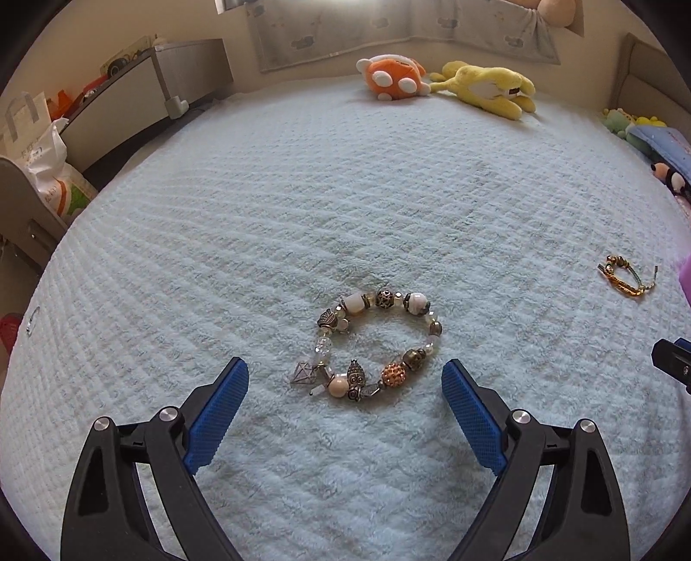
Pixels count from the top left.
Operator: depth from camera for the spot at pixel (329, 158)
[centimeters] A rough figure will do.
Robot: 26 cm, roughly.
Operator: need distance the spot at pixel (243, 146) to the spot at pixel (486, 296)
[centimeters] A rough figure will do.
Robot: Somewhere around 36 cm.
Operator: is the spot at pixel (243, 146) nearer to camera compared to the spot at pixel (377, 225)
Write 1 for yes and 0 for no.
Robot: 0
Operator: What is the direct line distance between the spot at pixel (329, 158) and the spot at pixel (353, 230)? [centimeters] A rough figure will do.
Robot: 12 cm or so.
